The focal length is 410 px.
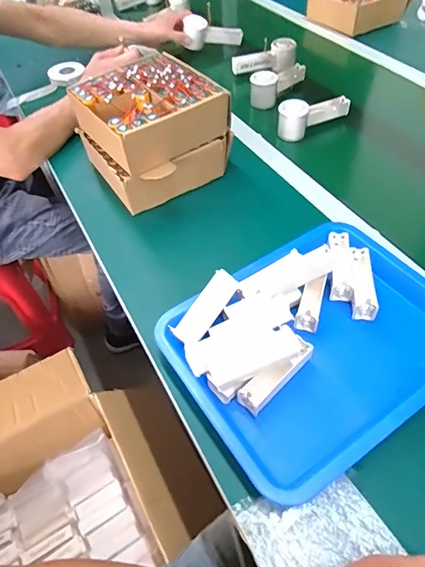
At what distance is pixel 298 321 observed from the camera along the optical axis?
52.8cm

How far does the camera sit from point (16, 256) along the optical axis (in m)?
1.03

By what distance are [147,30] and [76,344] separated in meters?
0.96

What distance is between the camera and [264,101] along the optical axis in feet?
3.04

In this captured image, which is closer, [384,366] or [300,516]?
[300,516]

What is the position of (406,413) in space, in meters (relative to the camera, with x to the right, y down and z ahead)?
(0.202, 0.135, 0.431)

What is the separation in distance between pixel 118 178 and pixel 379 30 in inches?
38.64

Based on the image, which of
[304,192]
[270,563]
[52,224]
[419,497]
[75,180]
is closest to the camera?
[270,563]

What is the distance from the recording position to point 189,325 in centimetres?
51.6

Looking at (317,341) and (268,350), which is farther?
(317,341)

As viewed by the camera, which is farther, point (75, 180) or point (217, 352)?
point (75, 180)

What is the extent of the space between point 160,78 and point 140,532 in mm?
867

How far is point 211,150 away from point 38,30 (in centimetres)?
72.4

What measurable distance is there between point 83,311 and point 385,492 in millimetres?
1085

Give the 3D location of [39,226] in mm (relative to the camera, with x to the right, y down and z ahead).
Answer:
(-413, -135, 988)

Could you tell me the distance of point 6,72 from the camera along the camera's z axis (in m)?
1.12

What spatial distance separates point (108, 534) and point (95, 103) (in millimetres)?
838

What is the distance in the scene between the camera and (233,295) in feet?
1.75

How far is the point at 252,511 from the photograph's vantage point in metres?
0.41

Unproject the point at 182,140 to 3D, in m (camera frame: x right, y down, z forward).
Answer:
(-0.047, -0.224, 0.652)

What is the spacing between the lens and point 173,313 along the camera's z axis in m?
0.53

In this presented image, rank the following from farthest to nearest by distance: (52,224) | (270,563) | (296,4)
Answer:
(296,4) > (52,224) > (270,563)

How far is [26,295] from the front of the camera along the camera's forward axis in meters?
1.19
